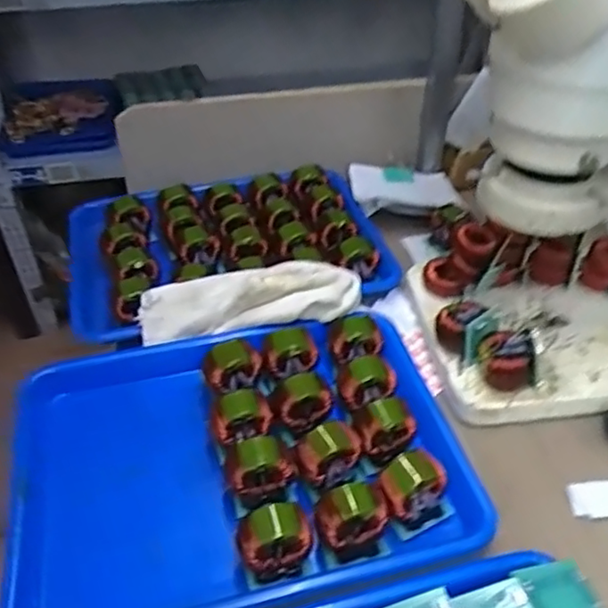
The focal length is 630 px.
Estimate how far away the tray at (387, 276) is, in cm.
68.1
